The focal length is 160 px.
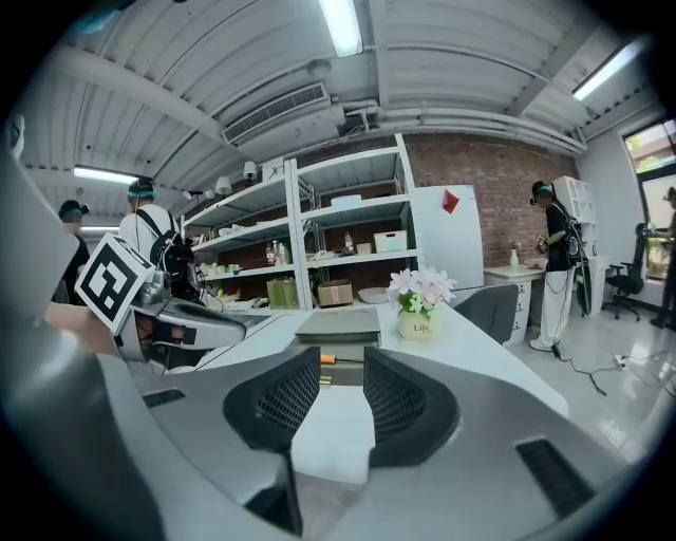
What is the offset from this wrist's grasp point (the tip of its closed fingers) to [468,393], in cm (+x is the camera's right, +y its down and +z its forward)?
(5.9, -0.3, -6.2)

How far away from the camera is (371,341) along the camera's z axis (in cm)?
40.5

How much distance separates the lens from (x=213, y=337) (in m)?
0.144

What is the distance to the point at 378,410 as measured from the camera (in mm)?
84

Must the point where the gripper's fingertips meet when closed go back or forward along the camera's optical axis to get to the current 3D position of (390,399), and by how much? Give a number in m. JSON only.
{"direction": "back", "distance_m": 0.032}

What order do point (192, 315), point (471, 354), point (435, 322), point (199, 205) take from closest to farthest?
point (192, 315) → point (471, 354) → point (435, 322) → point (199, 205)

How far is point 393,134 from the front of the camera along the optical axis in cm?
159.7

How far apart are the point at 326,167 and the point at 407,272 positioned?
1.265 metres

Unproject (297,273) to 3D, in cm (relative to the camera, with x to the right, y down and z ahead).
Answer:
(-35.8, 1.8, 133.8)

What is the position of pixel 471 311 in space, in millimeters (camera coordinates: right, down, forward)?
(670, 203, 661)

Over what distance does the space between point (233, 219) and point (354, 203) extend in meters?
2.014

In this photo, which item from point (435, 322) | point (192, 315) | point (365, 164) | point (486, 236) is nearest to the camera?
point (192, 315)

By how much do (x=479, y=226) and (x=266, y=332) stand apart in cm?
157.7

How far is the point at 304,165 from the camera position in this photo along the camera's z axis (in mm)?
1906

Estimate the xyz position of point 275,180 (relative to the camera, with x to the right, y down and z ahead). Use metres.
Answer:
(-0.599, -0.851, 1.320)

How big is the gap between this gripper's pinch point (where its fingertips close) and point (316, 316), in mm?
460

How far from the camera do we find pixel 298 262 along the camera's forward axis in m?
1.328

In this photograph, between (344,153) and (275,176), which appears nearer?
(275,176)

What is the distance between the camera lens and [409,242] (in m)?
1.425

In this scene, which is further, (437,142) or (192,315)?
(437,142)

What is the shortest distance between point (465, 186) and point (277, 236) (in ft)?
6.795

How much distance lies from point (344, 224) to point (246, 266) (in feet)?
3.869

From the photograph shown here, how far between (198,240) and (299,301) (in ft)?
6.217

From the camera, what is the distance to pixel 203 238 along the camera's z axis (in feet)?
5.941

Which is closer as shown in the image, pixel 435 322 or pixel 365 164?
pixel 435 322

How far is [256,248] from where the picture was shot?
84.57 inches

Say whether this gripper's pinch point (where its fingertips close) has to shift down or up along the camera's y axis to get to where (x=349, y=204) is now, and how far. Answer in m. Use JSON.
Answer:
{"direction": "up", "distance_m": 0.574}
